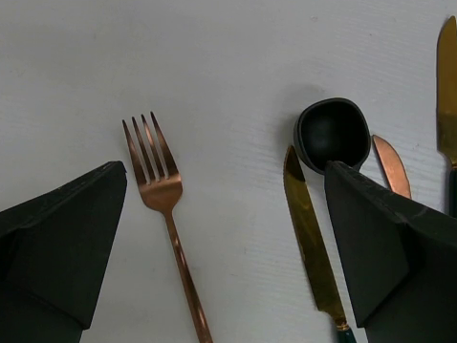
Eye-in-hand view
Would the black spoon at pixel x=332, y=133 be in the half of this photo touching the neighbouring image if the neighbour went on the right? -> Yes
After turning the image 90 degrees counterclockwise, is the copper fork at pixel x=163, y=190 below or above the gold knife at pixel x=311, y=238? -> Below
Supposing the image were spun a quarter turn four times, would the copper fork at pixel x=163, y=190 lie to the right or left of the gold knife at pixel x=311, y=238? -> Left
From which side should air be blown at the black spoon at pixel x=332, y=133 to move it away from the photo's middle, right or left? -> Left
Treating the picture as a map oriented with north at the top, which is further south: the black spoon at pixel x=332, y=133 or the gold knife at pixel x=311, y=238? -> The gold knife
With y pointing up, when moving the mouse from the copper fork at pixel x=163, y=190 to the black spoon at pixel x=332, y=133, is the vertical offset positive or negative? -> Positive
